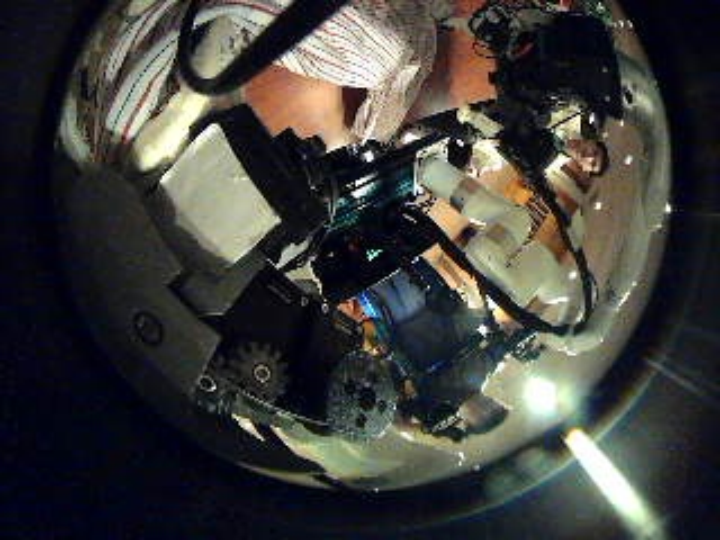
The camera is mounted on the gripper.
Prompt: camera to the point at (x=298, y=129) longer than camera to the point at (x=412, y=259)? (yes/no)
Response: no

Prompt: Which is the more faraway one, the point at (x=372, y=212) or the point at (x=304, y=124)?
Response: the point at (x=372, y=212)

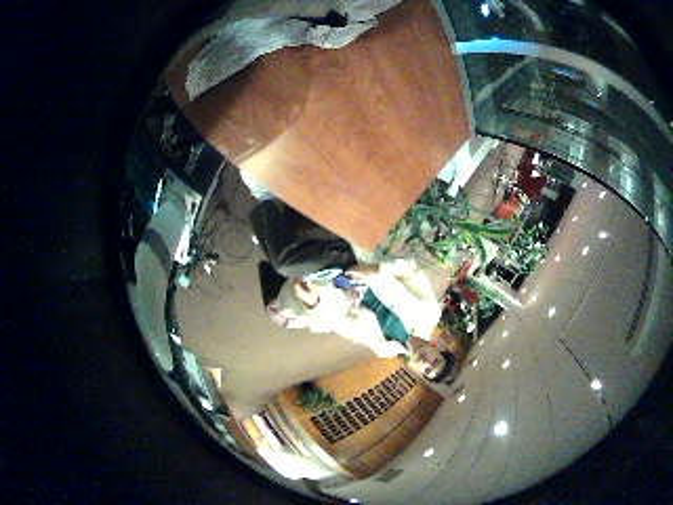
Prompt: camera to the point at (x=402, y=283) longer than camera to the point at (x=518, y=106)? (yes/no)
Response: no

Prompt: Which is the more faraway one, the point at (x=270, y=186) or the point at (x=360, y=325)?
Response: the point at (x=360, y=325)

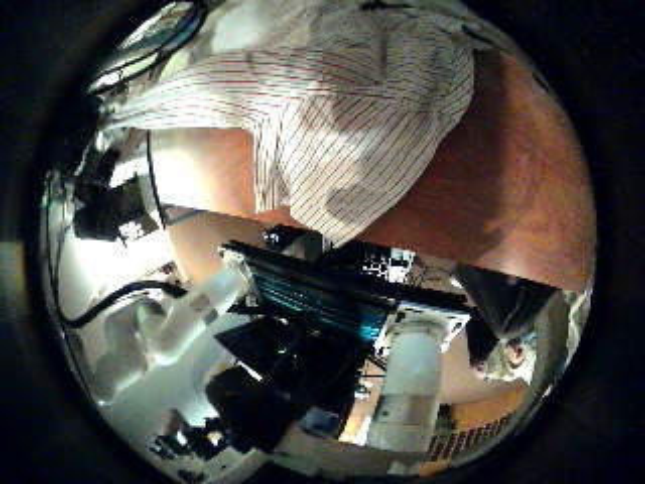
Prompt: camera to the point at (x=400, y=134) longer than camera to the point at (x=226, y=245)? (yes/no)
Response: no

Prompt: Which is the more faraway one, the point at (x=232, y=200) or the point at (x=420, y=168)?
Response: the point at (x=232, y=200)

